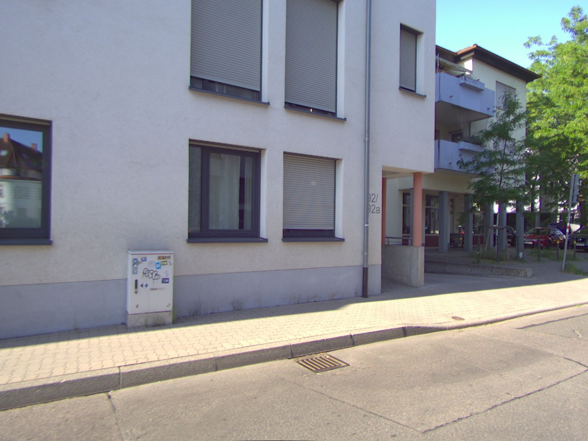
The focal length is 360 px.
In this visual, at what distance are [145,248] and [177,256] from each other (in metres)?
0.63

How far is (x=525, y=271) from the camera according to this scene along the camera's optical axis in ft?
37.6

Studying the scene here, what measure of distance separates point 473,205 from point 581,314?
1068cm

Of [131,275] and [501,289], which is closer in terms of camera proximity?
[131,275]

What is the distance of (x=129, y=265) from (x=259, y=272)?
7.27ft

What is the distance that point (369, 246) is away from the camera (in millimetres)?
7775

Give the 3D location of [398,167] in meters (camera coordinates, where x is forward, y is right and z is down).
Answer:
(8.74, 2.49, -1.21)

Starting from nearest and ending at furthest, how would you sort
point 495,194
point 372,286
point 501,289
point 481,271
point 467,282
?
point 372,286
point 501,289
point 467,282
point 481,271
point 495,194

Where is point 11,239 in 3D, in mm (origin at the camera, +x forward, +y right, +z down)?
(4371, -3520, 223)

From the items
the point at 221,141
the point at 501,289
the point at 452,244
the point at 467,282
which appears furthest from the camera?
the point at 452,244

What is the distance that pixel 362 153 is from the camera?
7555 millimetres

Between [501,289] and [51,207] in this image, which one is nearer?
[51,207]

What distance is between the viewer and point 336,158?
24.5 feet

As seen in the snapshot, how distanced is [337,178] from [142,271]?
4181 millimetres

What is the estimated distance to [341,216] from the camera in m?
7.34

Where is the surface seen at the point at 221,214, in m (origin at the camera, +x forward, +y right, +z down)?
(6.44, -1.31, -0.10)

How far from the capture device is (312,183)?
720 cm

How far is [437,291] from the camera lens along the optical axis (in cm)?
810

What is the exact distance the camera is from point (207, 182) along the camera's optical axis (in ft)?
20.3

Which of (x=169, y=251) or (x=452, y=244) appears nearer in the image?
(x=169, y=251)

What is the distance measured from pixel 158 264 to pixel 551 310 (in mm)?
7325

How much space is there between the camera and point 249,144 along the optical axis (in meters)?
6.42

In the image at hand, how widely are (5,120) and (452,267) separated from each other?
511 inches
